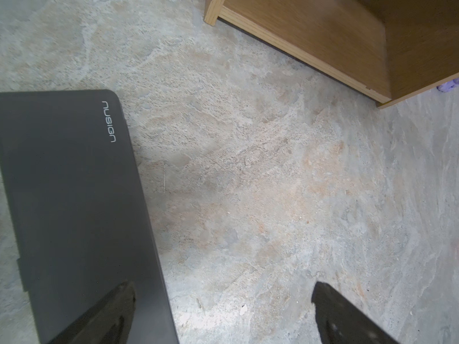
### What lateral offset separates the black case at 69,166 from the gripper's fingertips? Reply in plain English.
4 inches left, more or less.

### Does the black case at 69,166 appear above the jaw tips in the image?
Yes.

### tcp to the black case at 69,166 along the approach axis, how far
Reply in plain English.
2 inches or so.

